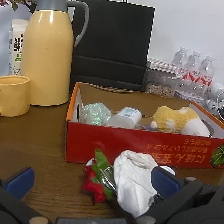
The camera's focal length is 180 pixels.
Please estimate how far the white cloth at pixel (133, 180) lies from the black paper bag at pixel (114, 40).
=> 0.473 m
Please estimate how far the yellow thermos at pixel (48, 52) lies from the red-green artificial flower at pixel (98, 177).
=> 0.336 m
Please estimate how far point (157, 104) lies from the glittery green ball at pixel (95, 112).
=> 0.217 m
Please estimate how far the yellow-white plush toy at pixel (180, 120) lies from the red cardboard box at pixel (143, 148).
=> 0.127 m
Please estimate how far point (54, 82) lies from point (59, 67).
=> 0.042 m
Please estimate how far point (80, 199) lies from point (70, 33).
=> 0.401 m
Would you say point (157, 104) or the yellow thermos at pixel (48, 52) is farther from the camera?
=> point (157, 104)
